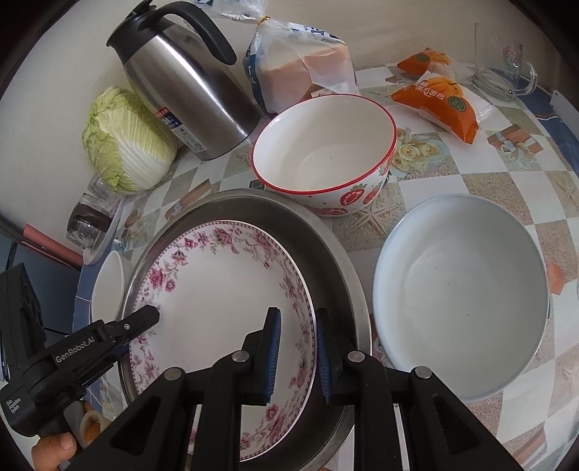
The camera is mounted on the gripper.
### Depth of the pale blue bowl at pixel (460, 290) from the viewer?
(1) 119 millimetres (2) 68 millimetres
1

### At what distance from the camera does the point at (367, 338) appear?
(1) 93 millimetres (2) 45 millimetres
1

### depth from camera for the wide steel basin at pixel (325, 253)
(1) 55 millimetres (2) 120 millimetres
2

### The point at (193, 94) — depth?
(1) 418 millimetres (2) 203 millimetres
2

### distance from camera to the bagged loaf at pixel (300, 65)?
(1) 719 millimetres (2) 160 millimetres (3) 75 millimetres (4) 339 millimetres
2

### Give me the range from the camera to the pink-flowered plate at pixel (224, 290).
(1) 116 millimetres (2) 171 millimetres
2

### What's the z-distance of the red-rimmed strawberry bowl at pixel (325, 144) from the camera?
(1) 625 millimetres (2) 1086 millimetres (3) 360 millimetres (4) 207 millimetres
4

